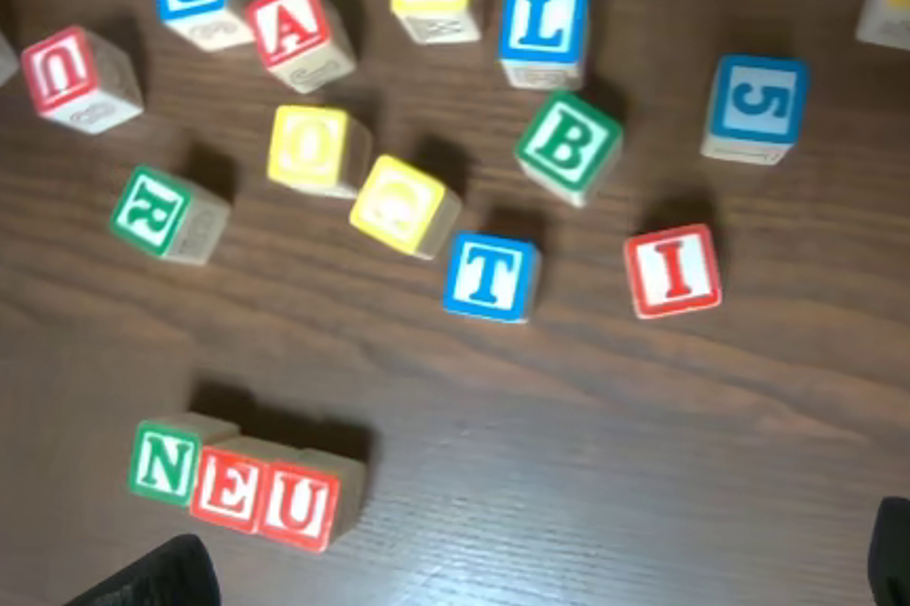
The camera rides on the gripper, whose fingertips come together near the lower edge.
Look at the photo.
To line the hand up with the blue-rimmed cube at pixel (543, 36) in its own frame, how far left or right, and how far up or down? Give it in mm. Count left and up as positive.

-7, 64

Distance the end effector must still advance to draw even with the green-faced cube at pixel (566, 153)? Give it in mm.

185

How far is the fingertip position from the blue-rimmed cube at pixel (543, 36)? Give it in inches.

8.4

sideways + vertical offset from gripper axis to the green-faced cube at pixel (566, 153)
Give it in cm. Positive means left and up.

-1.6, 2.5

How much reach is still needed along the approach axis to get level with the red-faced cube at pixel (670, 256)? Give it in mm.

163

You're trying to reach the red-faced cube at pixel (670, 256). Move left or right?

right

